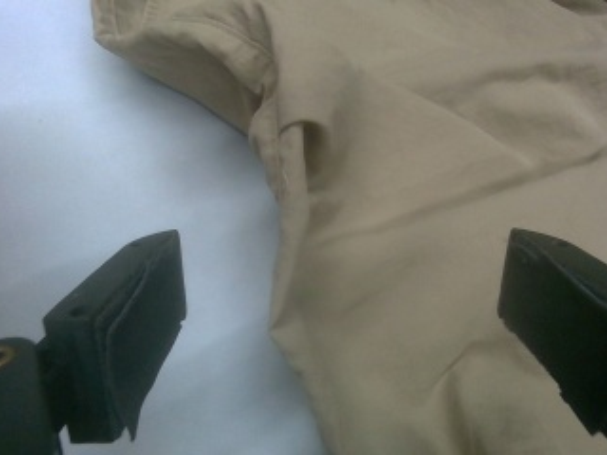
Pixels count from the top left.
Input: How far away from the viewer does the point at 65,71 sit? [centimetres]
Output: 19.0
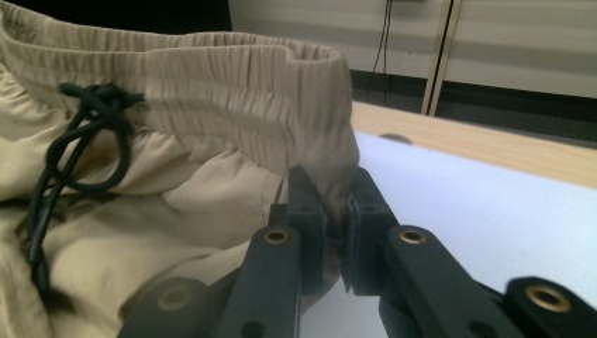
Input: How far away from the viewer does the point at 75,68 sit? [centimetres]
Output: 20.9
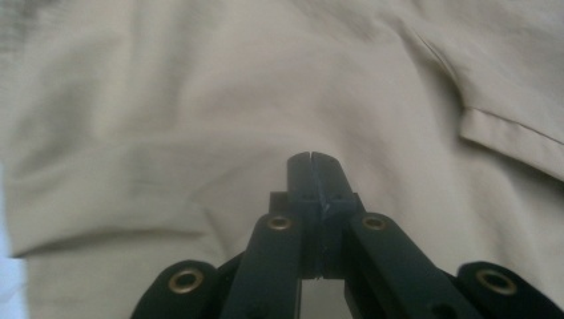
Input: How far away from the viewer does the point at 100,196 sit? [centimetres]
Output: 13.9
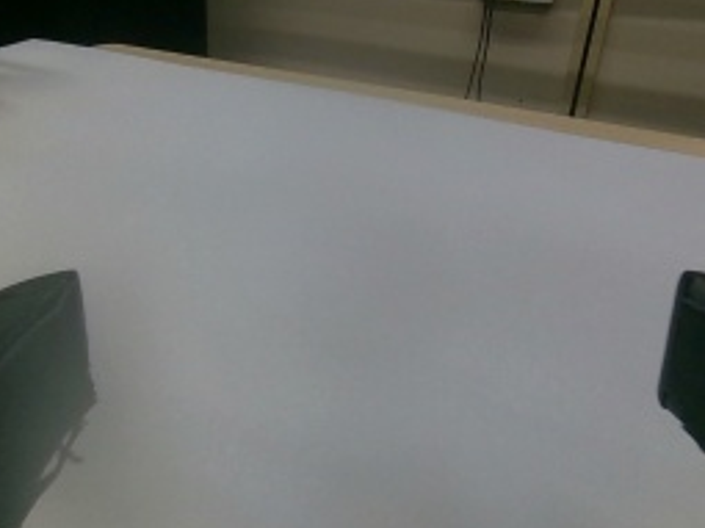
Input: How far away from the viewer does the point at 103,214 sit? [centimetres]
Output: 30.4
